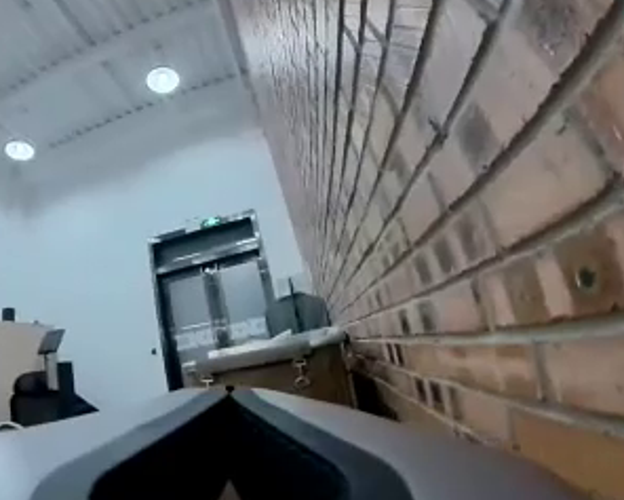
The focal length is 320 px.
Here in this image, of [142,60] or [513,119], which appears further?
[142,60]

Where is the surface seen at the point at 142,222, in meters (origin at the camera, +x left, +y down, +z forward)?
(2.718, -0.430, 4.602)

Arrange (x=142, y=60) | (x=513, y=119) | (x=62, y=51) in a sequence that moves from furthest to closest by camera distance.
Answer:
(x=142, y=60)
(x=62, y=51)
(x=513, y=119)

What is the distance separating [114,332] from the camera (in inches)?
164.51

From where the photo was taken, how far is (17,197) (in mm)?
4462

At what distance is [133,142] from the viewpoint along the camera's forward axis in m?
4.951

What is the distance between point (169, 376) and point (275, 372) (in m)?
4.193

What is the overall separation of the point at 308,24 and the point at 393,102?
341 mm

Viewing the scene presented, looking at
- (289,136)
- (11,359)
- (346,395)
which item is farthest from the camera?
(11,359)

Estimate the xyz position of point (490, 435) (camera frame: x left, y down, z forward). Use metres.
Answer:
(-0.199, 0.198, 0.311)

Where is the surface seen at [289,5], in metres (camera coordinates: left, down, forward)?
(0.027, -0.563, 0.619)

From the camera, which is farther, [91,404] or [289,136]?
[91,404]

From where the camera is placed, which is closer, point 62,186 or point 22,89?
point 22,89

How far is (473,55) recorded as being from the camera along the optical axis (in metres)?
0.199

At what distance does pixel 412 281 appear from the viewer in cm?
47.3

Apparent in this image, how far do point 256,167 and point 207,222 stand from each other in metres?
1.184

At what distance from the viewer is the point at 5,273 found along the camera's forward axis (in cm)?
386.8

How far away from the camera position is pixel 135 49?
12.714ft

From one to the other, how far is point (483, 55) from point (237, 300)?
4.530 m

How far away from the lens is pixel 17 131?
3998 mm

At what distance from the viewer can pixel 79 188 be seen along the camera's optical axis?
468.1 cm

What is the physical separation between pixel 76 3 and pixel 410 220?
5146mm

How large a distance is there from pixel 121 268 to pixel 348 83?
16.503 feet
